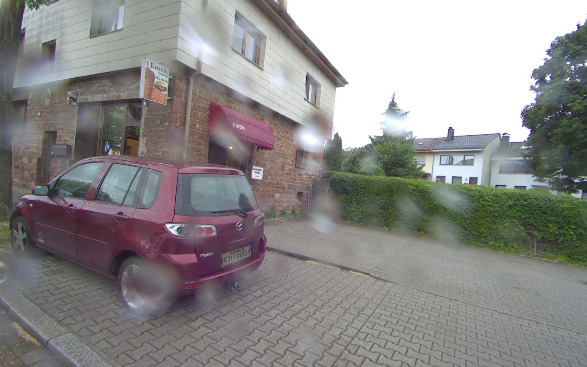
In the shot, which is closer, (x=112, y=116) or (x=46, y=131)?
(x=112, y=116)

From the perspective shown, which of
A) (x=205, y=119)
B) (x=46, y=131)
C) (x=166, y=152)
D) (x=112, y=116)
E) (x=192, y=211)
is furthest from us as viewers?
(x=46, y=131)

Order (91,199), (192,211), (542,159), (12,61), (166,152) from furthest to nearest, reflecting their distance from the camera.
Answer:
(542,159) → (166,152) → (12,61) → (91,199) → (192,211)

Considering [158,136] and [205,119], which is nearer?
[158,136]

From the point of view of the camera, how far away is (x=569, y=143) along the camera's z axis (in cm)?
2207

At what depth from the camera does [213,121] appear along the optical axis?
8.39m

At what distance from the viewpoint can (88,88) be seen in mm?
9355

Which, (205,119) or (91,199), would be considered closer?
(91,199)

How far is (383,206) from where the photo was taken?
40.6 feet

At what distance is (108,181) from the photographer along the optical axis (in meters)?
3.53

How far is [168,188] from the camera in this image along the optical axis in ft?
9.62

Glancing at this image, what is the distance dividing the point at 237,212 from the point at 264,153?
789cm

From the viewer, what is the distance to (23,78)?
1091cm

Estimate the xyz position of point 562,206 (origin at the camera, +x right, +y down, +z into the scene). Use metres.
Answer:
(8.64, 0.47, 9.75)

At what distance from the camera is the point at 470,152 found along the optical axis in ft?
123

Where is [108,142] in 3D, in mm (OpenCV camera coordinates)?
(-5680, -1456, 9172)

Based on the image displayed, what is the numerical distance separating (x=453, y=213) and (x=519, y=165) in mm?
33510

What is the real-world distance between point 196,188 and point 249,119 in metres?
6.66

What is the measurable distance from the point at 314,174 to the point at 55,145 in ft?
34.7

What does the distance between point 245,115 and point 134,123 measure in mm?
3269

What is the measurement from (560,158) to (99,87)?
90.6 feet

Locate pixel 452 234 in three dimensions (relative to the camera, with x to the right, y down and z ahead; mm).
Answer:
(5844, 1524, 11156)

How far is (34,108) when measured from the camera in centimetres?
1105
